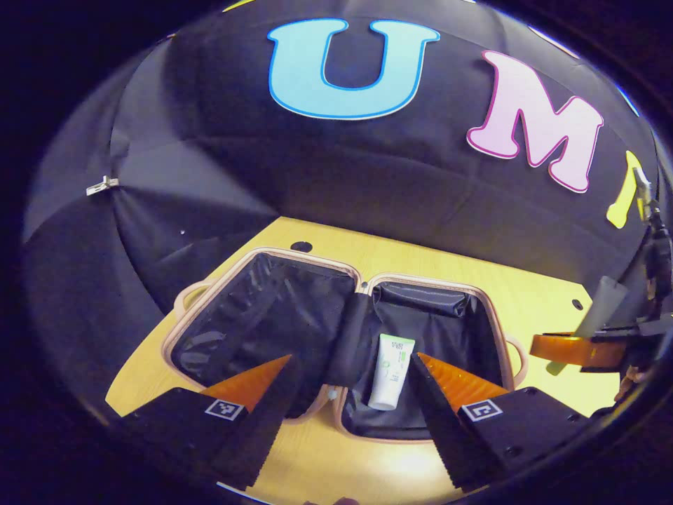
camera range to the surface at 209,288 ... 33 cm.
the surface at 531,289 camera range ... 46 cm.
the surface at 299,179 camera range ... 48 cm.
the surface at 451,191 camera distance ... 41 cm.
depth reading for the surface at 468,179 ... 37 cm.
